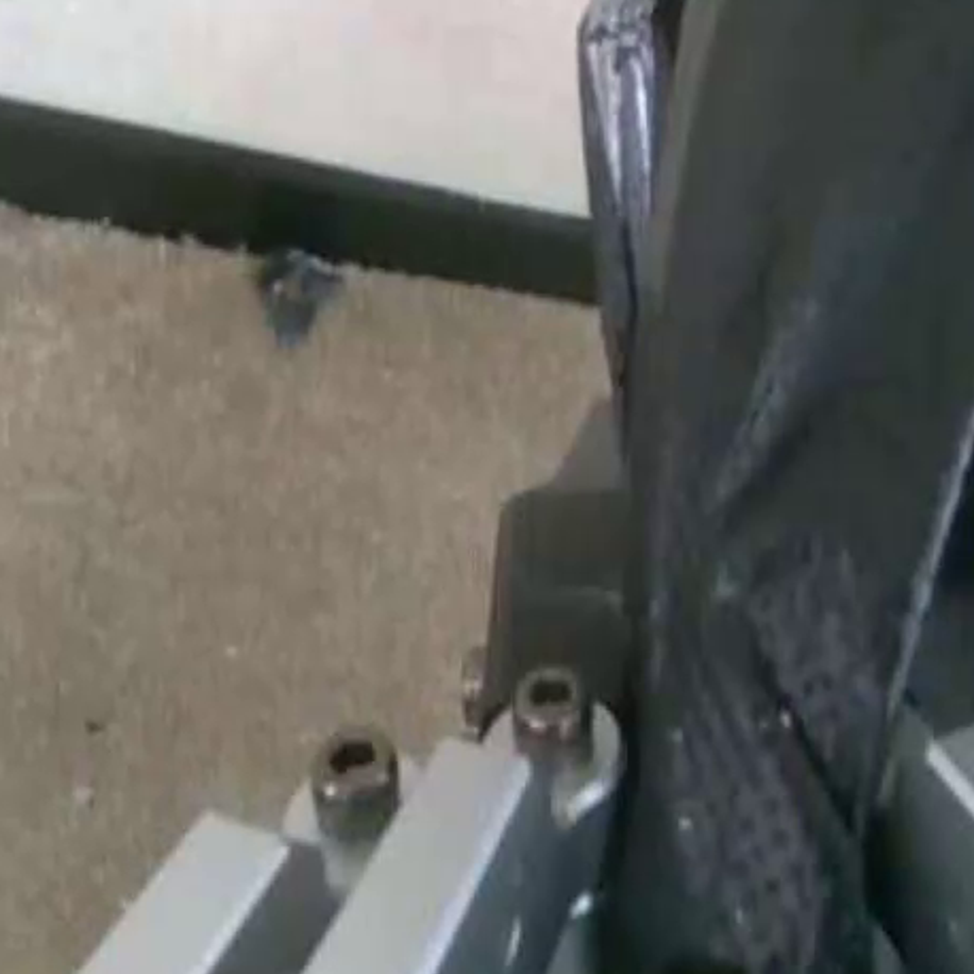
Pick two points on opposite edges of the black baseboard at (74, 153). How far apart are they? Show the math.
Actual span ≈ 4.9 cm
Opposite edges: (62, 215), (82, 115)
Span in the image = √((82 - 62)² + (215 - 115)²) = 102 px
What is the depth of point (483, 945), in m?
0.080
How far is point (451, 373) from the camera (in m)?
0.596
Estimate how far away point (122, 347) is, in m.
0.522
